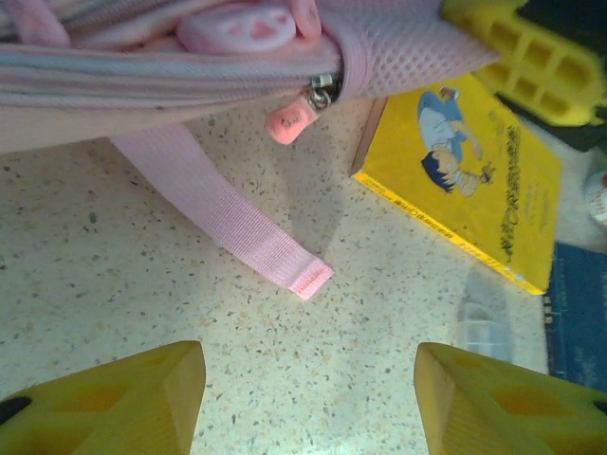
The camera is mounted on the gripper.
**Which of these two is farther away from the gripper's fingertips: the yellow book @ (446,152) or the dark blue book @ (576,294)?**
The dark blue book

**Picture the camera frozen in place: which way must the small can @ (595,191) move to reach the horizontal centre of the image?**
Left

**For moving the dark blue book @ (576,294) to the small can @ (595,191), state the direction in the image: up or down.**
Up

